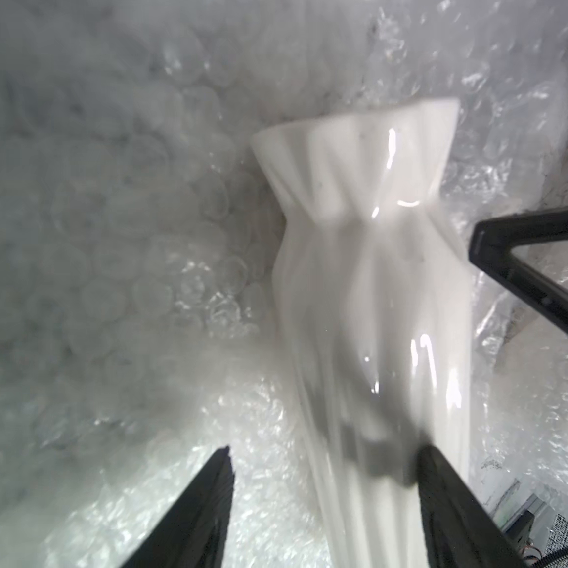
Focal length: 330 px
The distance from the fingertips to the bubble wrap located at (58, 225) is 86 millimetres.
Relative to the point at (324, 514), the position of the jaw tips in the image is higher.
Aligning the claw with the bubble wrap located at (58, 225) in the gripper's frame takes 56 millimetres to the left and 65 millimetres up.
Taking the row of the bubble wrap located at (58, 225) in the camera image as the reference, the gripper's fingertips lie below it.
